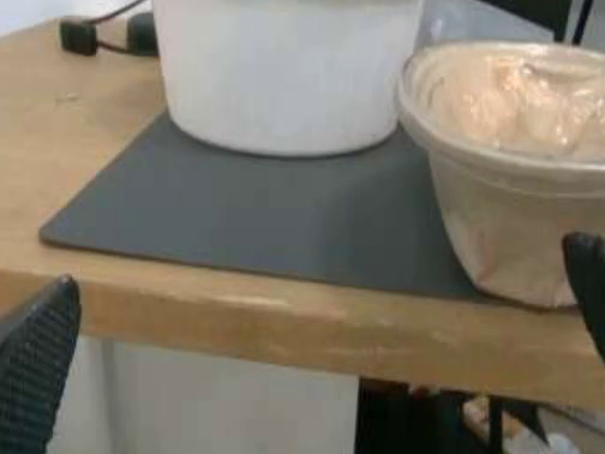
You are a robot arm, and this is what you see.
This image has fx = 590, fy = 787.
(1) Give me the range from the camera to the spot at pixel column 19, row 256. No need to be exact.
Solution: Seen from the camera, the spot at pixel column 19, row 256 lies at a depth of 29 centimeters.
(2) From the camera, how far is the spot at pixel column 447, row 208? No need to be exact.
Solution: The depth of the spot at pixel column 447, row 208 is 28 centimeters.
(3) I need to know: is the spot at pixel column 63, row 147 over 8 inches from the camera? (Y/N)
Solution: Y
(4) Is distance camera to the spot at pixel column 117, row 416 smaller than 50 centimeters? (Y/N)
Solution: N
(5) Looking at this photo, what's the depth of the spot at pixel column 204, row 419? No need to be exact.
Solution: From where the picture was taken, the spot at pixel column 204, row 419 is about 112 centimeters away.
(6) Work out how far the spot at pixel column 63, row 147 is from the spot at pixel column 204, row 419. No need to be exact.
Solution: The actual distance between the spot at pixel column 63, row 147 and the spot at pixel column 204, row 419 is close to 76 centimeters.
